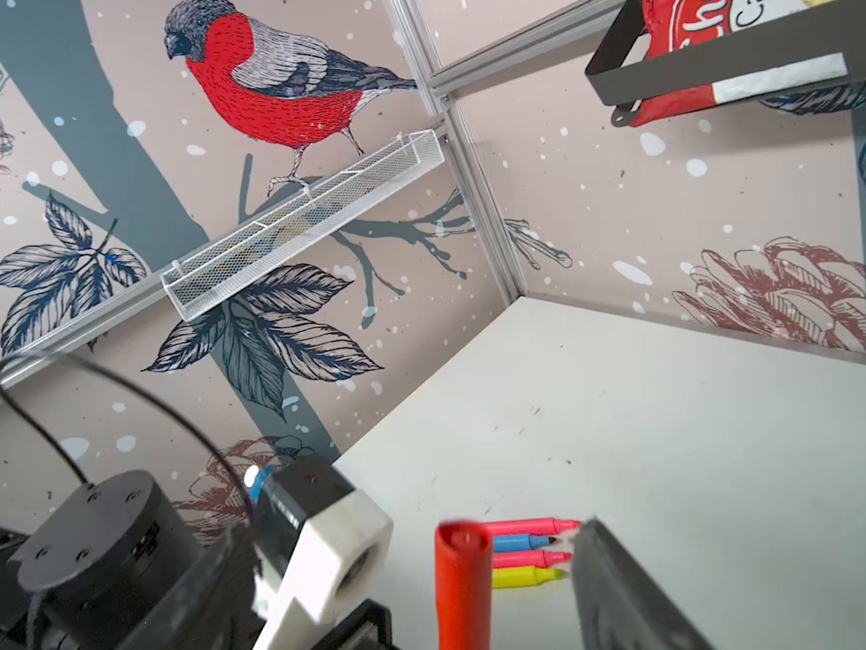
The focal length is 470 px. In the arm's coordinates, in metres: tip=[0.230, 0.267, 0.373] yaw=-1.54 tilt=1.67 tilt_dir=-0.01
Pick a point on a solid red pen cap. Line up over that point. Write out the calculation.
Solid red pen cap: pixel (464, 604)
Going straight down, the gripper lands: below the picture
Offset right in the picture: about -0.004 m
Offset up in the picture: about 0.023 m
Picture right, in the arm's axes = (cos(yaw), sin(yaw)) = (cos(-1.54), sin(-1.54)) = (0.031, -1.000)
Picture up, in the arm's axes = (-sin(yaw), cos(yaw)) = (1.000, 0.031)
Move = offset right * picture right + offset up * picture up = -0.004 * (0.031, -1.000) + 0.023 * (1.000, 0.031) = (0.023, 0.005) m
New position = tip + move = (0.230, 0.267) + (0.023, 0.005) = (0.253, 0.272) m
Length of the move = sqrt(0.023^2 + 0.005^2) = 0.024 m
Already lined up (within 0.02 m)? 0.024 >= 0.02, so no
